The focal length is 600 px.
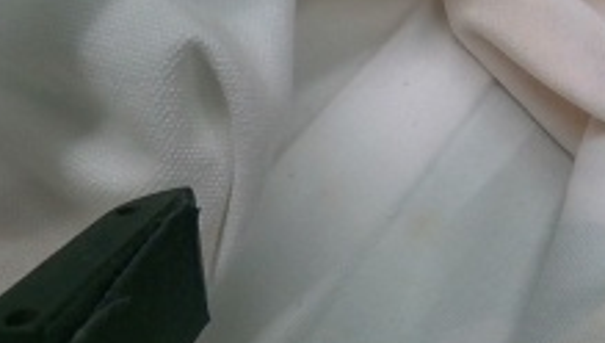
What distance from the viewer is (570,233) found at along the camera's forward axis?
0.421 feet

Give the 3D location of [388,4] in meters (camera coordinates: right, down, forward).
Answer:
(0.028, -0.055, 0.193)

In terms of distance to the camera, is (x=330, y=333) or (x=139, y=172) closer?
(x=139, y=172)

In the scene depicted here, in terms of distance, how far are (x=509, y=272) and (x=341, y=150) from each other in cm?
5.7

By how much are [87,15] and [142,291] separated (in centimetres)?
5.2

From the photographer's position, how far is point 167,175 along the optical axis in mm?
107

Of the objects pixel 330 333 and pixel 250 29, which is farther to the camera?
pixel 330 333

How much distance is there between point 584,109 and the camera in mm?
153

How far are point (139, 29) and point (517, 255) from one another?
0.110 meters

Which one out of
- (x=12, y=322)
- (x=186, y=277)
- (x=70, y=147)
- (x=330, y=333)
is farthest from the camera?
(x=330, y=333)

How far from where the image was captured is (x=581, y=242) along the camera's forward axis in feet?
0.412

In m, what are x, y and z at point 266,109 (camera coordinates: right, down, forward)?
(-0.006, -0.011, 0.111)

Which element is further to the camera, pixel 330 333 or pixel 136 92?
pixel 330 333

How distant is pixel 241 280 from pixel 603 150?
95mm

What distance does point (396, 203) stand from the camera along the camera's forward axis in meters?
0.162

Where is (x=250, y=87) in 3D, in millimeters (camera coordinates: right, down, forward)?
(-9, -15, 107)

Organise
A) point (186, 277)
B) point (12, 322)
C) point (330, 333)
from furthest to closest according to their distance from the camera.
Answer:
point (330, 333), point (186, 277), point (12, 322)

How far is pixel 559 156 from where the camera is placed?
0.566 feet

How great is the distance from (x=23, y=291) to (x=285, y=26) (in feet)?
0.257

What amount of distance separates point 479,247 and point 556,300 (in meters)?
0.037

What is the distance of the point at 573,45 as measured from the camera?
0.517ft

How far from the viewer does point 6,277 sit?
10.5 centimetres

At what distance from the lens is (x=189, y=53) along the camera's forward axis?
10.3 centimetres
